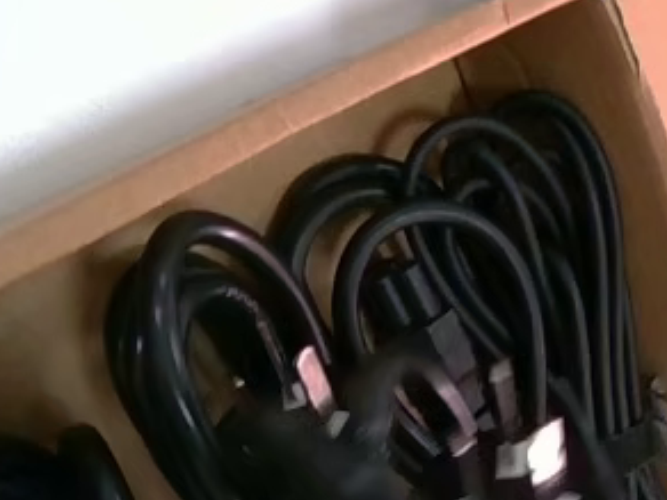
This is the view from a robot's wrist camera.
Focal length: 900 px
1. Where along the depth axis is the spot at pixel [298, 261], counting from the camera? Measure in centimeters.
About 20.6 cm.
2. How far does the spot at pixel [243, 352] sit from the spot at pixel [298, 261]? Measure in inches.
About 1.0 in.
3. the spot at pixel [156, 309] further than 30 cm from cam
No.
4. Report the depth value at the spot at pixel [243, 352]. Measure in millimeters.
About 195 mm.
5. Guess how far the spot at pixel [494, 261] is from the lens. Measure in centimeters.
About 22.0 cm.
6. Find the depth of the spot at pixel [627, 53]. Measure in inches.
About 7.8 in.
